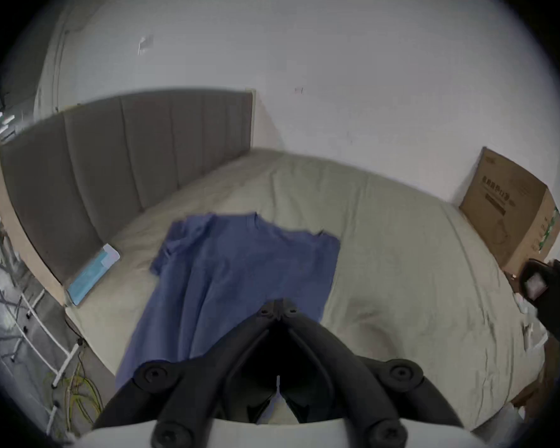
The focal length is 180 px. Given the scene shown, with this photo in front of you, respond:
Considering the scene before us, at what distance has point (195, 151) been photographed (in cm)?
58.9

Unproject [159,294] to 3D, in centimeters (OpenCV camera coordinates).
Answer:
(-18.9, 11.0, 22.5)

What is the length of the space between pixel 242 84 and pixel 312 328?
1.199 metres

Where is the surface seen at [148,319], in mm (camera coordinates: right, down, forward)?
(-190, 138, 189)

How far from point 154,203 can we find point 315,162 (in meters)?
0.681

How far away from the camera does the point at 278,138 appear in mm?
1015

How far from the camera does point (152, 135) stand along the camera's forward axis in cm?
37.9

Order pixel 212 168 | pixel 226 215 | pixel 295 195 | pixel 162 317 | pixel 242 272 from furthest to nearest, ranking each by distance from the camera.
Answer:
1. pixel 212 168
2. pixel 295 195
3. pixel 226 215
4. pixel 242 272
5. pixel 162 317

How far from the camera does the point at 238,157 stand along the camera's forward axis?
0.762 m

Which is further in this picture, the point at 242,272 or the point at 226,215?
the point at 226,215

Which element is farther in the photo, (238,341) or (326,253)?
(326,253)

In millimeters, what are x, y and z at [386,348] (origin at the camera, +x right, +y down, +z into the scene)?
(167, 193, 203)

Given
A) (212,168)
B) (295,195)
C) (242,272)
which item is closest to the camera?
(242,272)

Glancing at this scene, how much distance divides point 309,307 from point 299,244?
13.9 cm

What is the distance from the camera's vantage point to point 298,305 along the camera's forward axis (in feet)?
0.850

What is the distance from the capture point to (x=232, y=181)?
0.559 meters

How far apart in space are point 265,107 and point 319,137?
36.7cm

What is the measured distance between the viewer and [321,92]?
0.788 metres

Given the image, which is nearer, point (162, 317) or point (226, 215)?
point (162, 317)

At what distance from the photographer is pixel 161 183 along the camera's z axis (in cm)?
47.3

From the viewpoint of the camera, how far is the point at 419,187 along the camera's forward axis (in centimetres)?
83.2

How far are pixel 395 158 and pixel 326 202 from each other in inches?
28.30

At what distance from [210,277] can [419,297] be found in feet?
1.340
